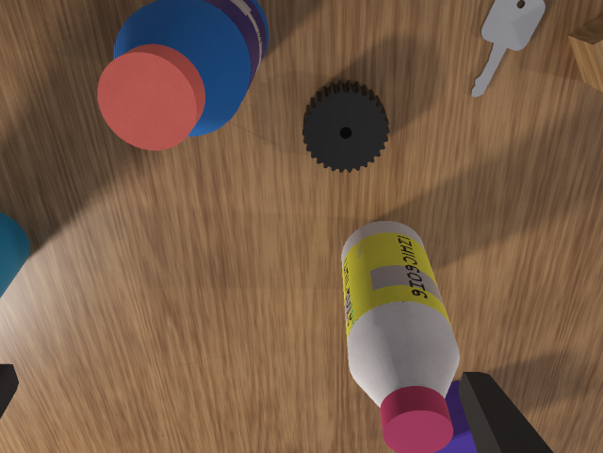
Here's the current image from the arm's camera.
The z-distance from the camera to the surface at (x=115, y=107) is 0.150 m.
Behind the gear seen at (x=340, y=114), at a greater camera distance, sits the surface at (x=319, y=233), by 0.061 m.
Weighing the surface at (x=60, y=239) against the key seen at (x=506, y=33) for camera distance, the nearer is the key seen at (x=506, y=33).
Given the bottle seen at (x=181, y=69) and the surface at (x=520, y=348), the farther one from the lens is the surface at (x=520, y=348).
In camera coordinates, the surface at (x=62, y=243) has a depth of 0.335 m.
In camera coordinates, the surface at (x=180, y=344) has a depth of 0.378 m.
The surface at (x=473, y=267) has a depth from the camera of 0.334 m.
